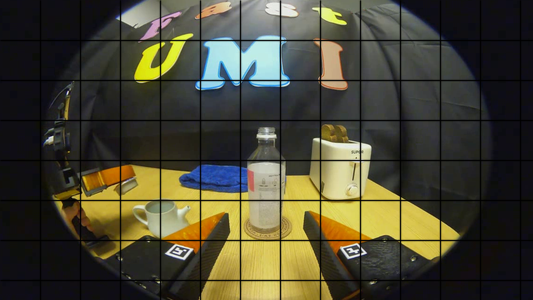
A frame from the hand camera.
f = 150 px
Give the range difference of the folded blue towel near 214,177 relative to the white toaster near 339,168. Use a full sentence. From the camera, the folded blue towel near 214,177 is more distant than the white toaster near 339,168 by 11.4 cm.
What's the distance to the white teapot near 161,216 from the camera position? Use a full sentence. The picture puts the white teapot near 161,216 at a depth of 16.8 cm.
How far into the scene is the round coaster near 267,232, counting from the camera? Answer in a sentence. The distance from the camera to the round coaster near 267,232 comes out to 22.4 cm.
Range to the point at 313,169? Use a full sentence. The distance between the lens and the point at 313,169 is 46.0 cm.
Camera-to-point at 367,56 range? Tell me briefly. The depth at the point at 367,56 is 50.8 cm.
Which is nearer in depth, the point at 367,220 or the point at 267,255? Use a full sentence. Checking the point at 367,220 against the point at 267,255, the one with less depth is the point at 267,255.
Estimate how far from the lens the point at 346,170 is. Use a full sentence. Looking through the camera, the point at 346,170 is about 31.7 cm away.
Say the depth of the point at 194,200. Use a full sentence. From the viewpoint of this photo, the point at 194,200 is 34.4 cm away.
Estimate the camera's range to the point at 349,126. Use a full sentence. From the viewpoint of this photo, the point at 349,126 is 56.0 cm away.
